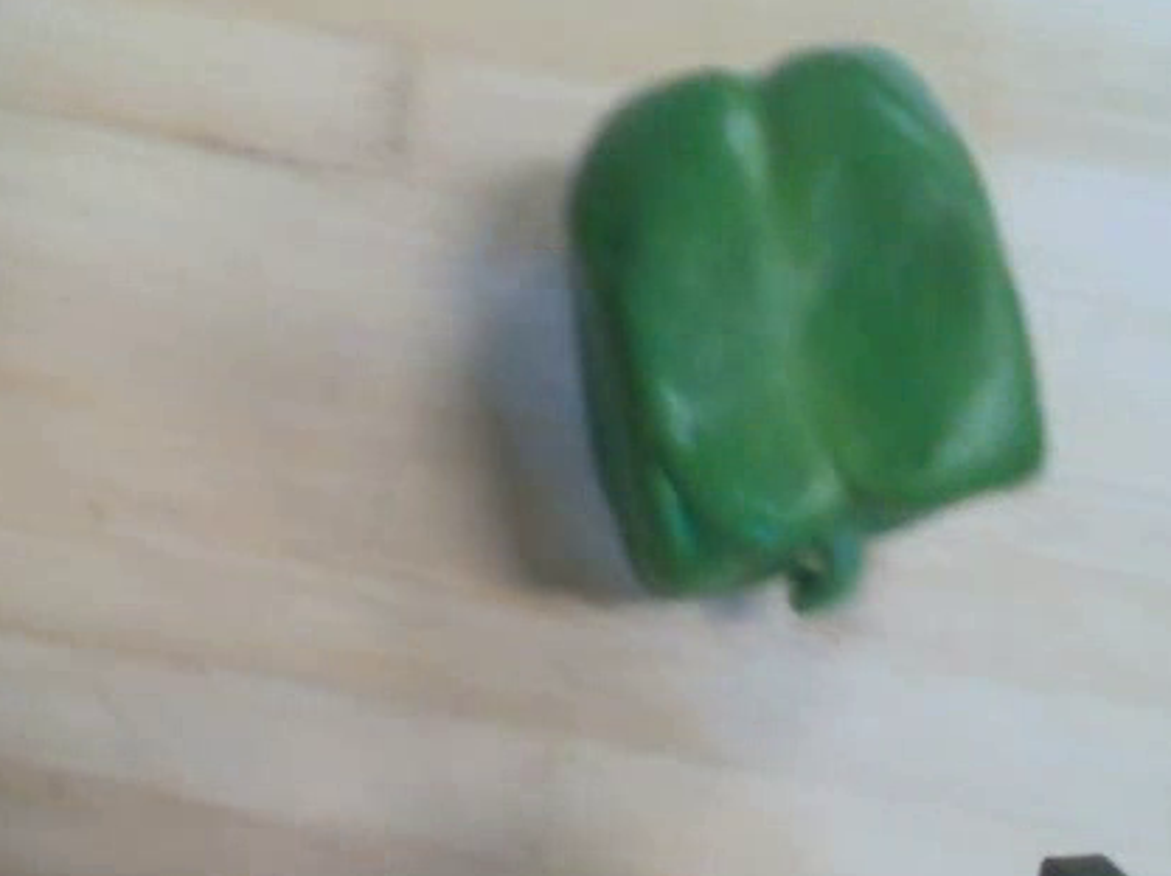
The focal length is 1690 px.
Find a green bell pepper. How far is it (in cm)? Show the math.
Location: (804, 332)
Edges: (748, 76), (850, 589)
Size in pixels = sqrt((850 - 748)**2 + (589 - 76)**2) = 523 px
Physical size ~ 8.2 cm
Depth = focal length * physical size / size in pixels = 1690 * 8.2 / 523 = 26.5 cm
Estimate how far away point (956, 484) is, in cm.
25.0
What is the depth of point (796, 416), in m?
0.251
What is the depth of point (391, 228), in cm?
31.1
